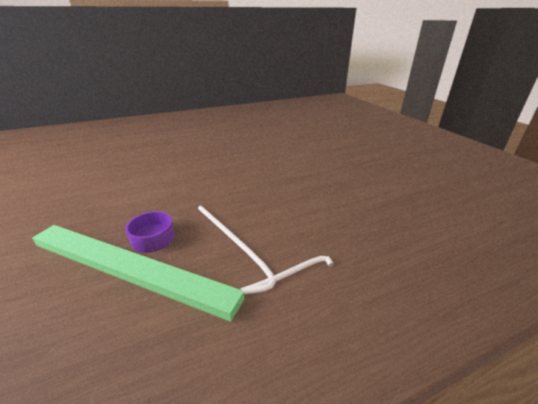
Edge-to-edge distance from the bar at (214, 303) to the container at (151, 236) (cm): 1.3 centimetres
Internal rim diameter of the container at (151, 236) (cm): 5.3 centimetres
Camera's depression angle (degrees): 33°
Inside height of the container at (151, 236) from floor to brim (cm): 2.0 centimetres
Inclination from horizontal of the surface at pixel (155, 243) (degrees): 87°
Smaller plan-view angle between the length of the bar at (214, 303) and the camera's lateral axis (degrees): 23°
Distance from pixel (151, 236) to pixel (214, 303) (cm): 13.1 centimetres
